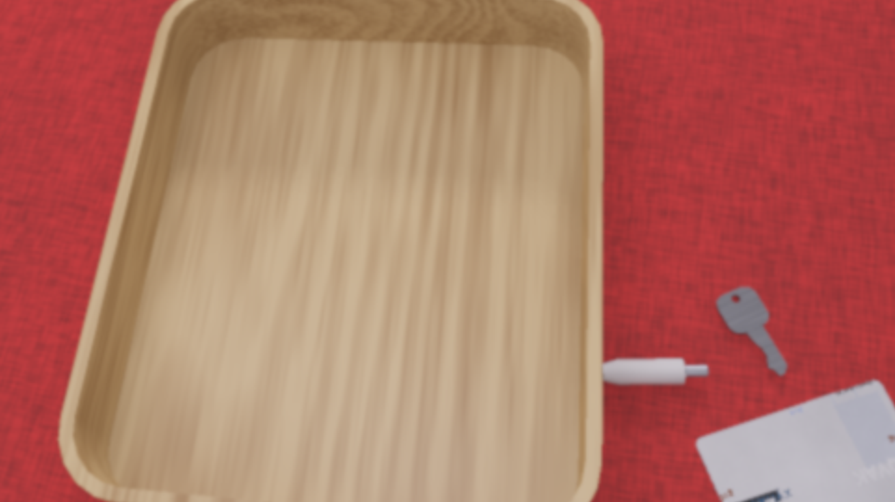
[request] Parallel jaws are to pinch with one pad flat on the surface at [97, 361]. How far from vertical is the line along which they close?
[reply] 89°
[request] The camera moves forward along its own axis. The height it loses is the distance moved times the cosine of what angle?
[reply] 23°
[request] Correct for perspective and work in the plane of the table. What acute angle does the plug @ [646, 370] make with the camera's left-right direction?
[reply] 1°
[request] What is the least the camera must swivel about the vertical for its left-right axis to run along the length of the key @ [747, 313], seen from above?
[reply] 67°
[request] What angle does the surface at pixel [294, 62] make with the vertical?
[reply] 90°
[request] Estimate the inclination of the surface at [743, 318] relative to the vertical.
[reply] 90°
